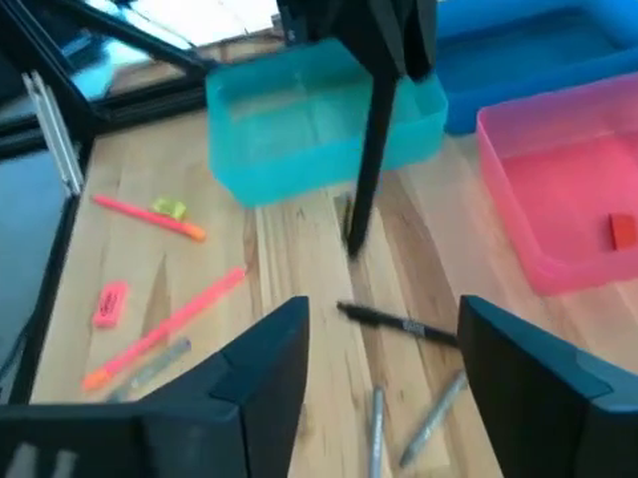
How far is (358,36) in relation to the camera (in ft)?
0.542

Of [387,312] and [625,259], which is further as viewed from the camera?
[387,312]

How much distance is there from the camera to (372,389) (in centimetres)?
35.2

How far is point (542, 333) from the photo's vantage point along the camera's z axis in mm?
80

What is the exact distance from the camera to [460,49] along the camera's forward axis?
1.907ft

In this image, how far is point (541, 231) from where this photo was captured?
1.310 ft

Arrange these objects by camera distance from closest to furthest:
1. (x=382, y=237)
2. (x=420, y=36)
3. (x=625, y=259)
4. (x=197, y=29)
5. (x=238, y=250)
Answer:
(x=420, y=36) < (x=625, y=259) < (x=382, y=237) < (x=238, y=250) < (x=197, y=29)

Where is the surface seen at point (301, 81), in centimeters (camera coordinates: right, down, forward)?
(-2.3, -21.5, 59.2)

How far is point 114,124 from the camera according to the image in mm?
631

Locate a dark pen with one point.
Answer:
(371, 146)

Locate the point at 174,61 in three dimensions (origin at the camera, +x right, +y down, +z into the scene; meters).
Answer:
(-0.184, -0.227, 0.564)

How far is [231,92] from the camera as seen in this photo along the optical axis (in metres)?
0.579

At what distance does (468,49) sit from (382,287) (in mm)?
381

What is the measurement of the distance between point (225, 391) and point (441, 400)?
309 millimetres

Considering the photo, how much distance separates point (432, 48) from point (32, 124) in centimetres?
69.7

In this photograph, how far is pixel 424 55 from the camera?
6.54 inches

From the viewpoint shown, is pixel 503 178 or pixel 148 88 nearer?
pixel 503 178

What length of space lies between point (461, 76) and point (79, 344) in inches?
21.31
